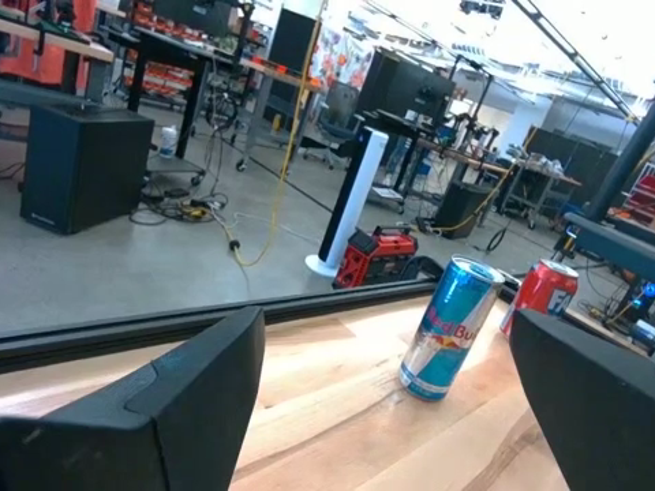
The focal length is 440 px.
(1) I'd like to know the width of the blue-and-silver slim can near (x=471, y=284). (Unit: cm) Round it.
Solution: 5 centimeters.
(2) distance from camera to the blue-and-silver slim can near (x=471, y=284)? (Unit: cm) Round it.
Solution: 38 centimeters.
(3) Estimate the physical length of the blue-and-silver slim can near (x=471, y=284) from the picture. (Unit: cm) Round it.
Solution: 14 centimeters.
